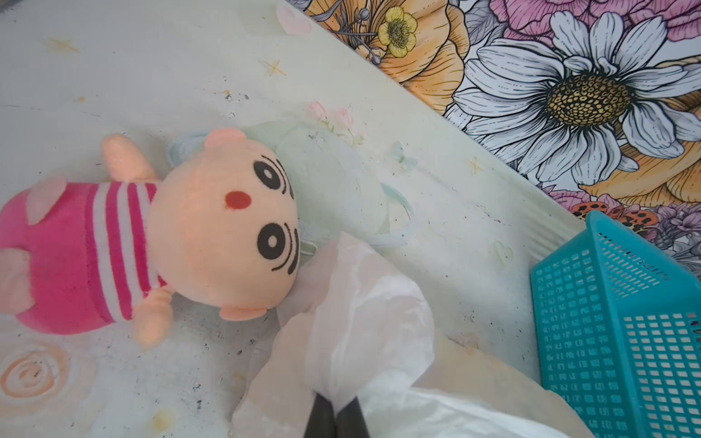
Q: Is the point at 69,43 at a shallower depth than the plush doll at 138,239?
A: nope
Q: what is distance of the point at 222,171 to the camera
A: Roughly 7.4 in.
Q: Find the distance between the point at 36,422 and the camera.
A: Looks like 6.5 in.
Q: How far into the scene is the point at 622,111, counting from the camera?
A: Depth: 18.2 in.
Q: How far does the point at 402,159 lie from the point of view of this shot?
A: About 16.7 in from the camera.
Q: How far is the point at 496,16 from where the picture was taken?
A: Maybe 16.3 in.
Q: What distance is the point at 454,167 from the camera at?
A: Estimated at 18.7 in.
